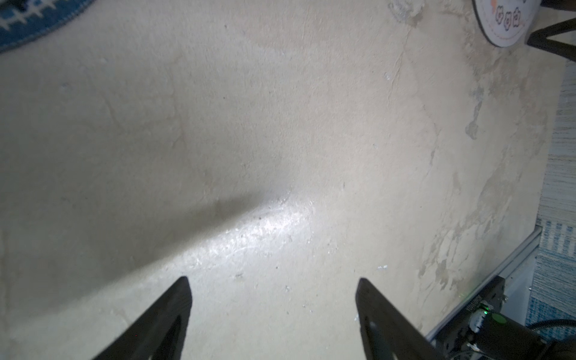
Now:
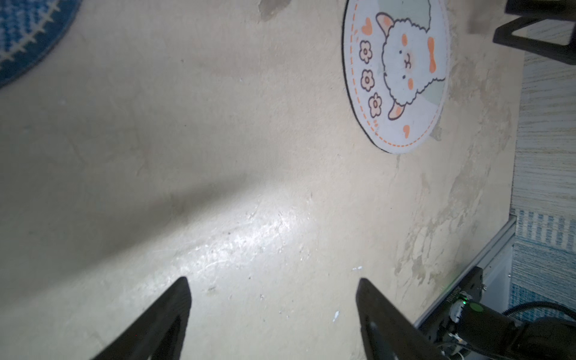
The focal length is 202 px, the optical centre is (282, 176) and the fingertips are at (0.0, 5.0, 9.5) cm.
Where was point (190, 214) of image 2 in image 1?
[223, 194]
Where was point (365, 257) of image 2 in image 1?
[391, 256]
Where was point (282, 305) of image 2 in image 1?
[307, 299]
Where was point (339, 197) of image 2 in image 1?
[371, 190]
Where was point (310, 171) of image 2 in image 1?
[344, 159]
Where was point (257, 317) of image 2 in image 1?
[281, 309]
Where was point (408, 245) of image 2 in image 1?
[434, 247]
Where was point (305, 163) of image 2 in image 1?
[341, 150]
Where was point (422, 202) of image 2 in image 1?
[452, 203]
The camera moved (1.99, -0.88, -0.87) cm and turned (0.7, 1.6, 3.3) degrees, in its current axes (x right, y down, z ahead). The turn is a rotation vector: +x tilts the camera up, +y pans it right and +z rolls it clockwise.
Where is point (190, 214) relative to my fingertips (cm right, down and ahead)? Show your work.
Same point in image 1: (223, 194)
Lens distortion: small
Corrected for the turn = (223, 194) rotated by (-0.7, -1.6, -3.3) degrees = (218, 200)
Parallax in x = 218 - 190 = 28 px
Pixels from centre = 218 - 282 = -64 px
Depth = (focal length · move right - pixels from centre · move ahead) / parallax = (202 · 1.99 - (-64) · (-0.87)) / 28 = (401.98 - 55.68) / 28 = 346.3 / 28 = 12.4 cm
Right of the camera = (x - centre x) · depth / focal length = (190 - 282) · 12.4 / 202 = -5.6 cm
Down from the camera = (y - centre y) · depth / focal length = (214 - 176) · 12.4 / 202 = 2.3 cm
From the fingertips = (right, down, depth) - fingertips = (-5.6, 2.3, 12.4) - (0.0, 5.0, 9.5) = (-5.6, -2.7, 2.9) cm
Is that point where the fingertips would close? no
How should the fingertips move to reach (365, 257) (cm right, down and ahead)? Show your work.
Same point in image 1: (391, 256)
Lens distortion: small
Corrected for the turn = (391, 256) rotated by (-0.7, -1.6, -3.3) degrees = (389, 251)
Parallax in x = 389 - 365 = 24 px
Pixels from centre = 389 - 282 = 107 px
Depth = (focal length · move right - pixels from centre · move ahead) / parallax = (202 · 1.99 - 107 · (-0.87)) / 24 = (401.98 - (-93.09)) / 24 = 495.07 / 24 = 20.6 cm
Right of the camera ≈ 8.5 cm
Down from the camera ≈ 7.8 cm
From the fingertips = (right, down, depth) - fingertips = (8.5, 7.8, 20.6) - (0.0, 5.0, 9.5) = (8.5, 2.8, 11.1) cm
Is that point where the fingertips would close? no
